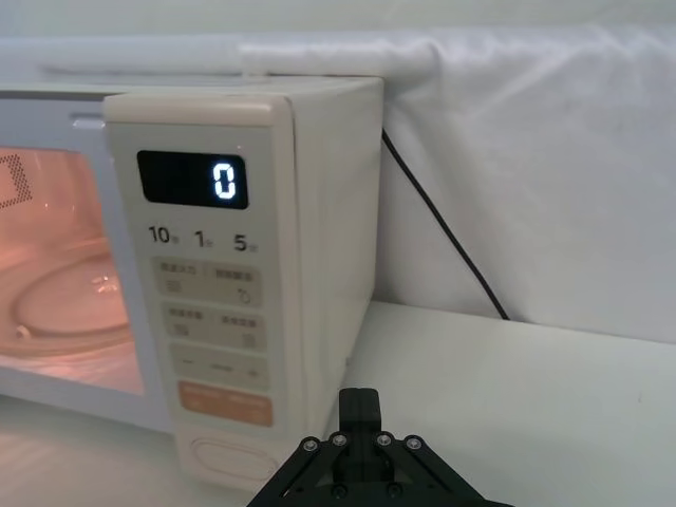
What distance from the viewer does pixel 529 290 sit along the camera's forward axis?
0.46 meters

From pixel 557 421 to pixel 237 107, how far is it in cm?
34.2

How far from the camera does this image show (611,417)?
344 millimetres

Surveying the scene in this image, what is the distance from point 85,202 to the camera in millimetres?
530

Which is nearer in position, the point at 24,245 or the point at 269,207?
the point at 269,207

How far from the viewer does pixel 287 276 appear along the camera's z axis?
0.20 meters

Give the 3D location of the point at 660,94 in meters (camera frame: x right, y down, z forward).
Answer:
(0.265, -0.137, 0.342)

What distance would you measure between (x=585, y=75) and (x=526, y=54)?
53 mm

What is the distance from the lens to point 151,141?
0.18 metres

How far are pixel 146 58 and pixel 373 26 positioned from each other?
0.26 metres

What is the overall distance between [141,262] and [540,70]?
1.164 ft

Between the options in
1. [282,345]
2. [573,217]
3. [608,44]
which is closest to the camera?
[282,345]

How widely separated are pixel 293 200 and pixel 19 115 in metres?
0.13

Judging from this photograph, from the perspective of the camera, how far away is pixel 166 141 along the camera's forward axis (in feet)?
0.58

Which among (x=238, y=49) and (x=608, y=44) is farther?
(x=238, y=49)

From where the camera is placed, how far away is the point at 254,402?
0.754 ft

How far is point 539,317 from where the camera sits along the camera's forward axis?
468 mm

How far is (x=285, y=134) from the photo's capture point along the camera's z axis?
17.2 cm

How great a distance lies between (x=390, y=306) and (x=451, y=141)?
0.676ft

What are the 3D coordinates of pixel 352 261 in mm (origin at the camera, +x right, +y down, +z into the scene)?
(9, 1, 350)

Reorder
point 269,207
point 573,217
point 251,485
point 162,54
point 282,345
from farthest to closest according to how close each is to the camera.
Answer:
point 162,54 > point 573,217 > point 251,485 > point 282,345 > point 269,207

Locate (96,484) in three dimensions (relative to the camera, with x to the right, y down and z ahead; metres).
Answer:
(-0.169, 0.155, 0.285)
